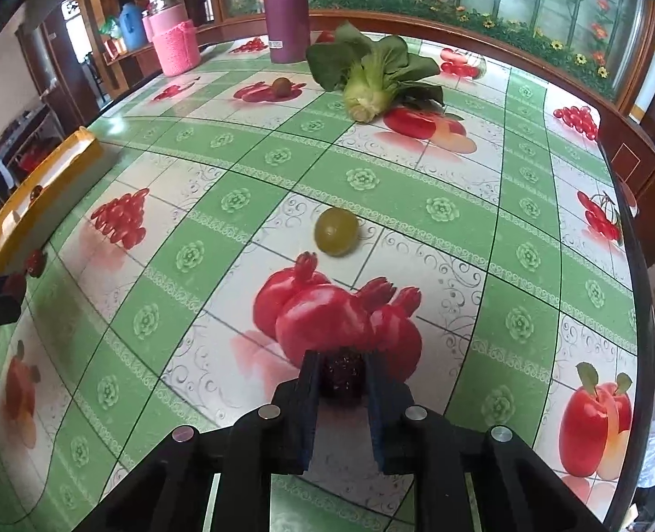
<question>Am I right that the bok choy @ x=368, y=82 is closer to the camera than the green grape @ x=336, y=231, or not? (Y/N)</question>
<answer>N.</answer>
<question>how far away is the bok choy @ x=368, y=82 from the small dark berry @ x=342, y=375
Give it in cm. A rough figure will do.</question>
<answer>Approximately 23 cm.</answer>
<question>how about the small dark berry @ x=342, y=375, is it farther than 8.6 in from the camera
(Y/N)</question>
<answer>N.</answer>
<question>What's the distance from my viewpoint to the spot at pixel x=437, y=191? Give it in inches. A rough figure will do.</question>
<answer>Approximately 7 in.</answer>
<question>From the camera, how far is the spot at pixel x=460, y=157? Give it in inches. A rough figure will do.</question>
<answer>Approximately 8 in.</answer>
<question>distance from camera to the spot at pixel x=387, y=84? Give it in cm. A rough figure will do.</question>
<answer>Approximately 22 cm.</answer>
